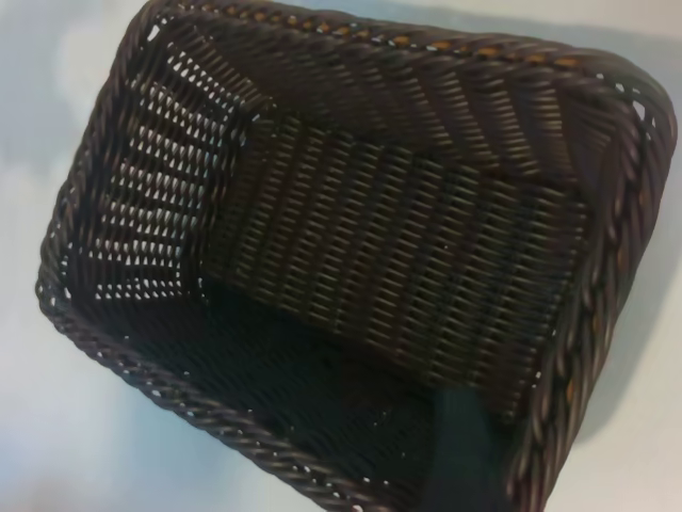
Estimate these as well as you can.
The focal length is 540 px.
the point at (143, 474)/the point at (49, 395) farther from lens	The point at (49, 395)
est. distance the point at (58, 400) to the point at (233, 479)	17.9 centimetres
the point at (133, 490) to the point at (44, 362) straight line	14.4 centimetres
